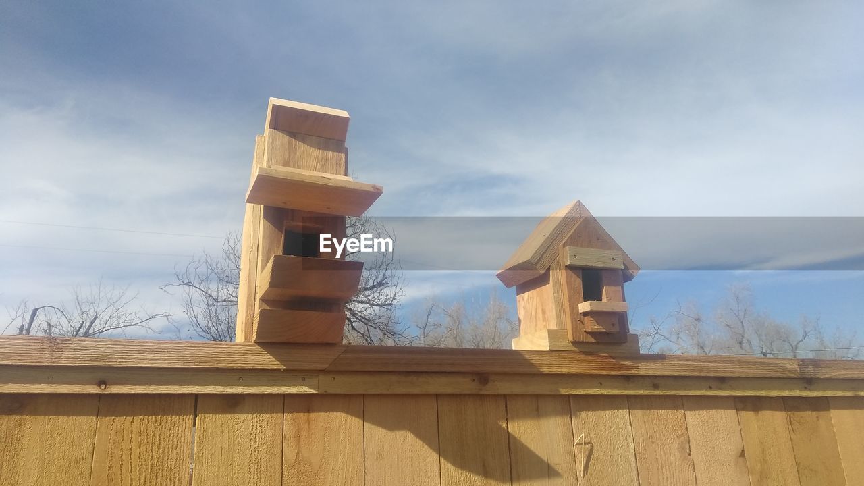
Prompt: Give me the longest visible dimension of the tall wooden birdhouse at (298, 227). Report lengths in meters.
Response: Estimated 0.41 meters.

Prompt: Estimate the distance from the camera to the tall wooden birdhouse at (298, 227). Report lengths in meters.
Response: Its depth is about 1.21 meters.

